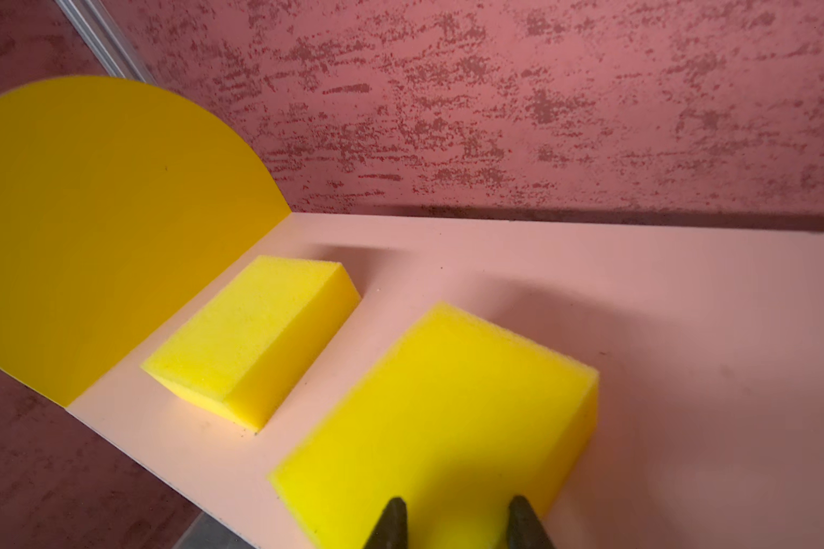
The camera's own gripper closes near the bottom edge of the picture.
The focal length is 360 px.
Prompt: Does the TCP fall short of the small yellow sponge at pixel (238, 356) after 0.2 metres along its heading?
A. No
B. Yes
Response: A

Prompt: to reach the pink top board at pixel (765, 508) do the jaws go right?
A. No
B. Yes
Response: B

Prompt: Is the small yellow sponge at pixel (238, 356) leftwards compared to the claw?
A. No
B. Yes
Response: B

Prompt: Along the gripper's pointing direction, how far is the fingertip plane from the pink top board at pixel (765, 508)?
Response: 0.007 metres

